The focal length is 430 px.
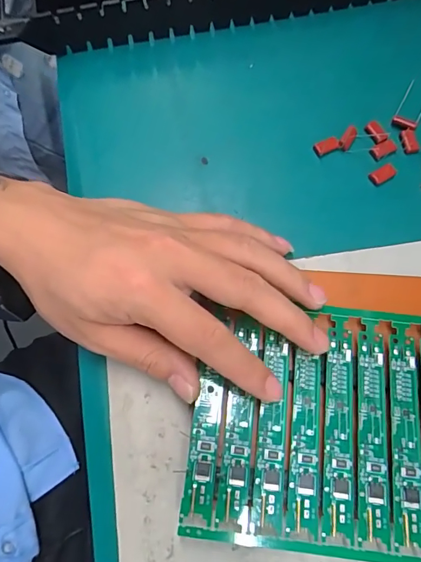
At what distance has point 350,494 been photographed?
0.678 ft

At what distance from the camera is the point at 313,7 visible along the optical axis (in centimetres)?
32.6

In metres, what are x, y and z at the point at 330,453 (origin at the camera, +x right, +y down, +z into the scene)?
(0.060, 0.086, 0.213)

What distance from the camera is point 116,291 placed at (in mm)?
201

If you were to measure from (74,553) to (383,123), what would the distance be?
445 millimetres

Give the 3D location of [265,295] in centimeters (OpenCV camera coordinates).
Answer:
(2.7, 0.7, 21.1)

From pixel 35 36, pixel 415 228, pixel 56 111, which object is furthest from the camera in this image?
pixel 56 111

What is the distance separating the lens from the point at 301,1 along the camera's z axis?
0.320 metres

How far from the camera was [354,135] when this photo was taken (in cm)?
28.8

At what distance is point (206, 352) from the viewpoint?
0.651 ft

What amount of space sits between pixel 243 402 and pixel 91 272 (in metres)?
0.101

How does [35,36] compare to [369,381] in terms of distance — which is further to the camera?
[35,36]

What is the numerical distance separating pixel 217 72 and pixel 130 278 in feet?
0.642

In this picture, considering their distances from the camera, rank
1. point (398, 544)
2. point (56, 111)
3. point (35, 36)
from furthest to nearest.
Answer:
point (56, 111)
point (35, 36)
point (398, 544)

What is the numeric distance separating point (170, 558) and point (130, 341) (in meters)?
0.107

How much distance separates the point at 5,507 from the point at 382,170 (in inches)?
15.05

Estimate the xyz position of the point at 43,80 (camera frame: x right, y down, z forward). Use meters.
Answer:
(-0.215, -0.257, 0.549)

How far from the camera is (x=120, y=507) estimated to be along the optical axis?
0.217m

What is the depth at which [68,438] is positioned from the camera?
1.323ft

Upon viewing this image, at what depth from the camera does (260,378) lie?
0.205 metres

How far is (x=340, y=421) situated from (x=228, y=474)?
0.063 metres

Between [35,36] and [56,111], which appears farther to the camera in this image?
[56,111]

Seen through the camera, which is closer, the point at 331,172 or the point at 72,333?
the point at 72,333
